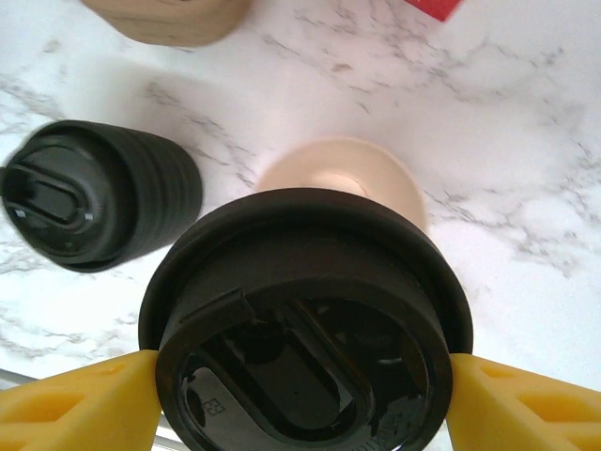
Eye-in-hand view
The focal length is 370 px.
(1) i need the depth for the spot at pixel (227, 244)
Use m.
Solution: 0.088 meters
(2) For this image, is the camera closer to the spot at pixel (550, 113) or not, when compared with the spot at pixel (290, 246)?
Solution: No
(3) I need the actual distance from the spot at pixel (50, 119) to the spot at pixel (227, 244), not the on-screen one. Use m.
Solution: 0.287 meters
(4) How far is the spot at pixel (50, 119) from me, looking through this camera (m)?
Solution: 0.291 meters
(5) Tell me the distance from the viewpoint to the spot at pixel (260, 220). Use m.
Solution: 0.084 meters
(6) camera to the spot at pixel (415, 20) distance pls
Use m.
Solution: 0.267 meters
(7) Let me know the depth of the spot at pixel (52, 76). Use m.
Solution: 0.287 meters
